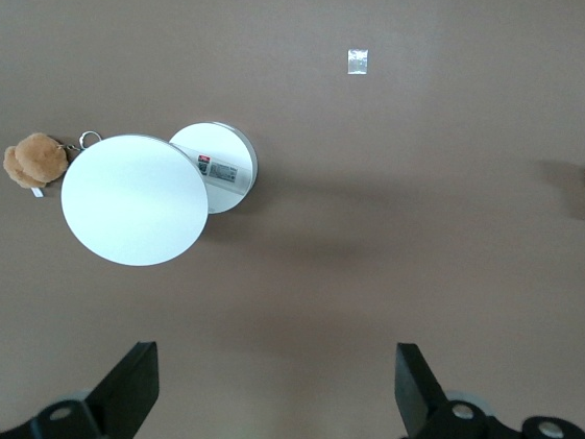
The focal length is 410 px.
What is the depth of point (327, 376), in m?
0.62
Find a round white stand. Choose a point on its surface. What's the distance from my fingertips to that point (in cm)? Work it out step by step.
Where the fingertips would meet: at (278, 352), depth ≈ 16.4 cm
Round white stand: at (135, 195), depth ≈ 33.8 cm
Ahead = object depth - fingertip depth = 33.8 - 16.4 = 17.4 cm
Right of the fingertips ≈ -13.1 cm
Down from the fingertips ≈ -6.6 cm
Total distance = √(ahead² + right² + down²) = √(17.4² + (-13.1)² + (-6.6)²) = 22.8 cm
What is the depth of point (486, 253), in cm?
56.3
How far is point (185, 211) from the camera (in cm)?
34.7
